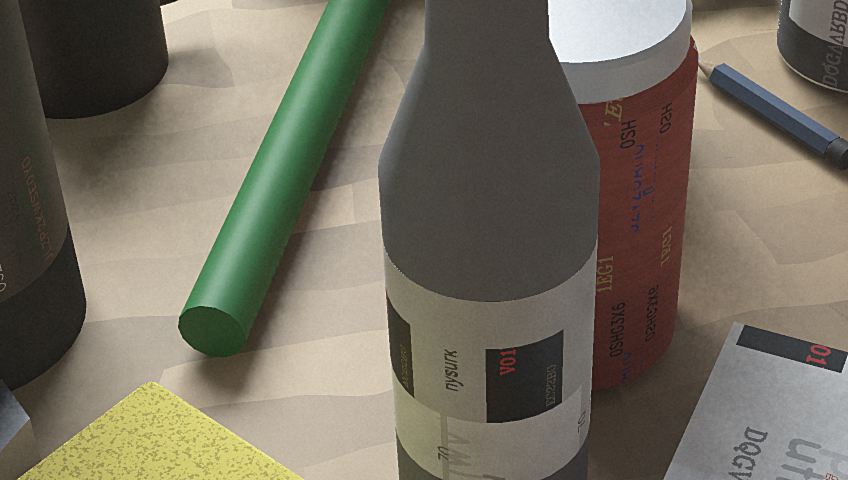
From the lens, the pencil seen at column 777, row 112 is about 673 millimetres away.
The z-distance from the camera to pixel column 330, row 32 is 700 millimetres.
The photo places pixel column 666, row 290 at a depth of 552 millimetres.
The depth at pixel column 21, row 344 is 571 millimetres.
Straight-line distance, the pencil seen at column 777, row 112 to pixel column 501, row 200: 287 millimetres.
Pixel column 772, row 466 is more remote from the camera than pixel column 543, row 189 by 79 millimetres.
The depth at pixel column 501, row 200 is 418 millimetres.
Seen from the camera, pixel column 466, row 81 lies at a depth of 408 millimetres.
